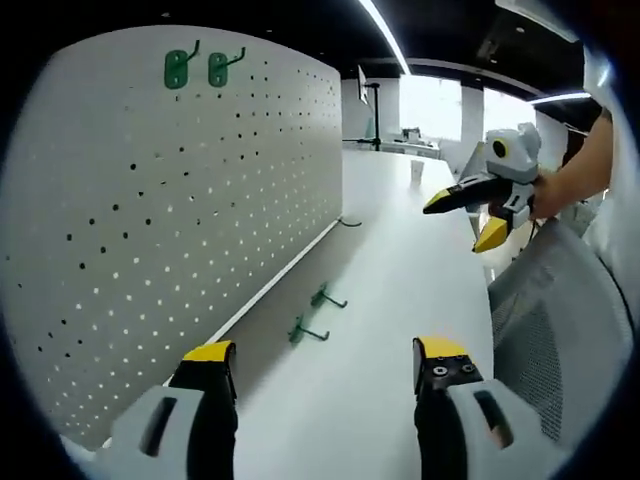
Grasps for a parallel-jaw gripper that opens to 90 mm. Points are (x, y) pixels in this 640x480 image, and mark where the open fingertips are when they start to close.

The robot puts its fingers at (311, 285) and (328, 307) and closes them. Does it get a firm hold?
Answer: Yes

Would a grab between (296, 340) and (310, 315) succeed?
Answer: No

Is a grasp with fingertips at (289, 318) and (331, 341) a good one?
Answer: Yes

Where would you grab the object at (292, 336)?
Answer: [[287, 326], [320, 327]]

